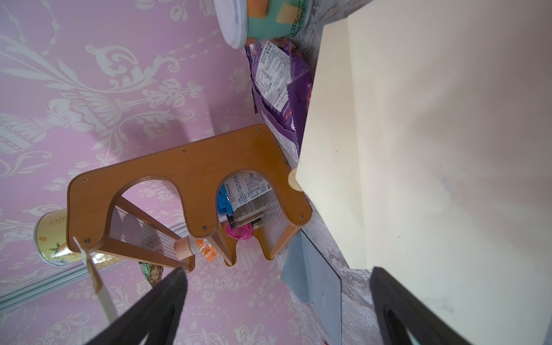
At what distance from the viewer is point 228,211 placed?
1.116 feet

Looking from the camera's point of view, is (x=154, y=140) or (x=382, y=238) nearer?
(x=382, y=238)

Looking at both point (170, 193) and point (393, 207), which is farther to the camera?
point (170, 193)

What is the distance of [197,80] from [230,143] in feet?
0.385

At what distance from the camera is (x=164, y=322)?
0.083 m

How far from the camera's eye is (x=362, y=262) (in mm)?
210

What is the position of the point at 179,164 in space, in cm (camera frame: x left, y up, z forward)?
(15.3, 0.7, 30.6)

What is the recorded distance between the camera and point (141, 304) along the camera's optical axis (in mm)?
72

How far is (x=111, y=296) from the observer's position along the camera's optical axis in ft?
2.278

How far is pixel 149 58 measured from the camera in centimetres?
27.8

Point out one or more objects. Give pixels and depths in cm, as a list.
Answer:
- envelope (417, 149): 12.2 cm

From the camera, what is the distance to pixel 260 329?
0.701m

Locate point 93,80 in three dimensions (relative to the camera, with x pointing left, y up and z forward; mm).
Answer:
(256, 115, 269)

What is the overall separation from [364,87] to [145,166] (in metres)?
0.312

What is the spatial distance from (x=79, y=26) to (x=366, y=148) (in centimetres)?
33.6

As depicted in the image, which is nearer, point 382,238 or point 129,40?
point 382,238

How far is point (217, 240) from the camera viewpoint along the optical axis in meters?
0.346

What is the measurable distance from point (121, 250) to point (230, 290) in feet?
1.792
